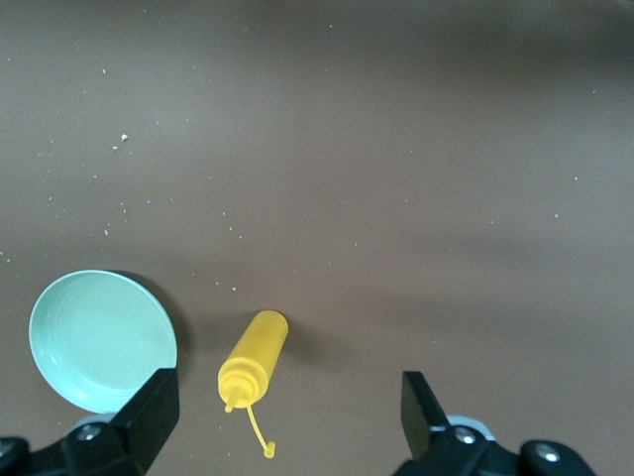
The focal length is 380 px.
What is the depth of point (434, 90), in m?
0.428
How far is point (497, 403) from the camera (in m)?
0.485
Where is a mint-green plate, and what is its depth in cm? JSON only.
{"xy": [100, 332], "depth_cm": 51.1}
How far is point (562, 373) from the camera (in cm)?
47.3
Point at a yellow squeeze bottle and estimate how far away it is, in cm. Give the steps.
Location: (245, 372)
Endpoints: (217, 378), (268, 384)
Apparent span = sqrt((268 - 217)^2 + (384 - 378)^2) = 51 px
True span: about 4.7 cm
Depth = focal length * true span / apparent span = 380 * 4.7 / 51 = 35.0 cm
